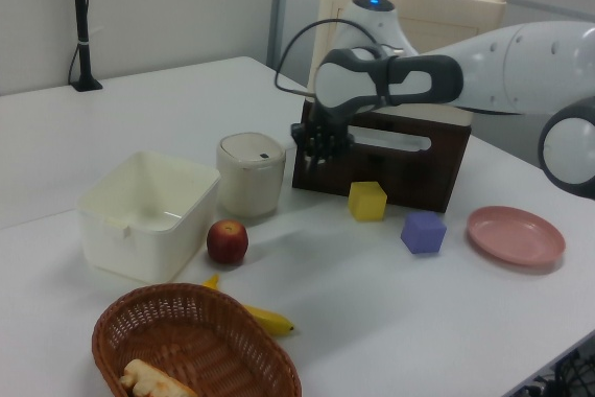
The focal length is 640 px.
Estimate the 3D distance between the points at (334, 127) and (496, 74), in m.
0.394
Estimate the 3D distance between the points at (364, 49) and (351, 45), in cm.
6.4
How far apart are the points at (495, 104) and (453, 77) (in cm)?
6.2
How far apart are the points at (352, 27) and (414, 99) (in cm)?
21.7
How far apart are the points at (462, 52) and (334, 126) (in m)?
0.359
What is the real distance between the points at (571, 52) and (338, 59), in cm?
32.6
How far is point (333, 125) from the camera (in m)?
1.127
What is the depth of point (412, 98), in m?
0.841
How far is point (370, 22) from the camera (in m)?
0.979
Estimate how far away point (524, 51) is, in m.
0.737
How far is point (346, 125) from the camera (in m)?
1.140
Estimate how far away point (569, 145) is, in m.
0.643
